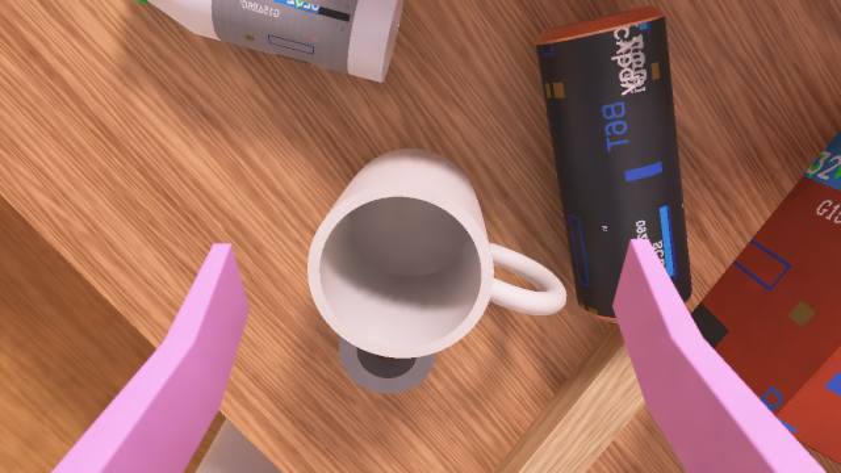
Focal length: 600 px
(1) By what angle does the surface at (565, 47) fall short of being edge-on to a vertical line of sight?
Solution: approx. 47°
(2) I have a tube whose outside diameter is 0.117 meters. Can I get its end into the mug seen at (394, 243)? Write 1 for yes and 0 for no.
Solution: 0
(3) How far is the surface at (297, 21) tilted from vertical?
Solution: approx. 76°
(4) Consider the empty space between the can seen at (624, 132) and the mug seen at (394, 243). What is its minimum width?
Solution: approx. 0.010 meters
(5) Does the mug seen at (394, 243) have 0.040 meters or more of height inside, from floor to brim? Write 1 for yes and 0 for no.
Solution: 1
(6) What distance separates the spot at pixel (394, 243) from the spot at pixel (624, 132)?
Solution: approx. 0.125 meters
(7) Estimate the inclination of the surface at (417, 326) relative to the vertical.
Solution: approx. 0°
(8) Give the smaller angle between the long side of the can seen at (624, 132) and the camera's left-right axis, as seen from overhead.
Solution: approx. 77°
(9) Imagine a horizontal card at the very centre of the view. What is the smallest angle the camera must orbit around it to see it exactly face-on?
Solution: approx. 18°
